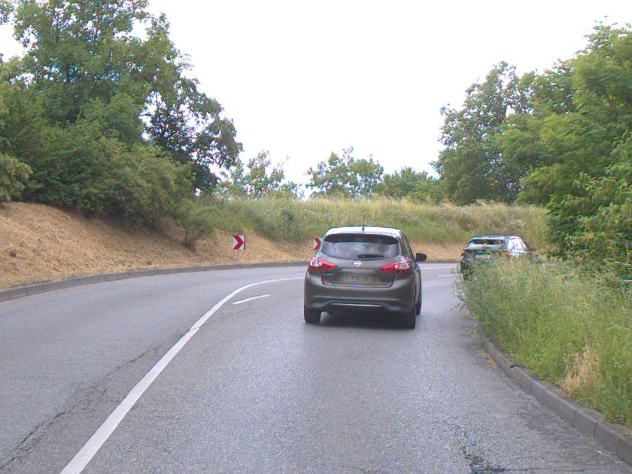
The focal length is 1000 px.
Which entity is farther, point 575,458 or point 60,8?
point 60,8

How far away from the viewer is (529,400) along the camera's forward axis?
9.16 meters

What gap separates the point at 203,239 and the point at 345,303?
22578mm

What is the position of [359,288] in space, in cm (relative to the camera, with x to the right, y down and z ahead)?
(64, 73, 1486)

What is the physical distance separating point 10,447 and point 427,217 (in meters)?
51.6

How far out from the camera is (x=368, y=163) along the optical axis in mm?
79839

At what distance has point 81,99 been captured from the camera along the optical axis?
126 feet

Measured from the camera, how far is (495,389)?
32.0ft

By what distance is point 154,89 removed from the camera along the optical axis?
40837 mm

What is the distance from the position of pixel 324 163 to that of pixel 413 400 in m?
71.1

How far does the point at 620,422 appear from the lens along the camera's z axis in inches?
288

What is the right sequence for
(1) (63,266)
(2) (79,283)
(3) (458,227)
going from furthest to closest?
(3) (458,227) > (1) (63,266) > (2) (79,283)

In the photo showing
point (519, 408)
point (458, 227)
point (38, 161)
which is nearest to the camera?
point (519, 408)

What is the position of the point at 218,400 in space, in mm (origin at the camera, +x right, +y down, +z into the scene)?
(-838, 1342, 8588)

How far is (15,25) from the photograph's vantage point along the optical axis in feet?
130

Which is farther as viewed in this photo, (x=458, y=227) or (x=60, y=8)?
(x=458, y=227)

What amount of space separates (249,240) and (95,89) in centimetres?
898

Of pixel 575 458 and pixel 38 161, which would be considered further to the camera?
pixel 38 161

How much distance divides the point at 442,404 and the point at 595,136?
8.72 meters

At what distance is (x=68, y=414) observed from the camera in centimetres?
784

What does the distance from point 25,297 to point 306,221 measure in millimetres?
30433

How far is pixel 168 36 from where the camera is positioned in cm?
3904

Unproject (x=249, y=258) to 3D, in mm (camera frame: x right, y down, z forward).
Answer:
(-2680, 827, 39990)
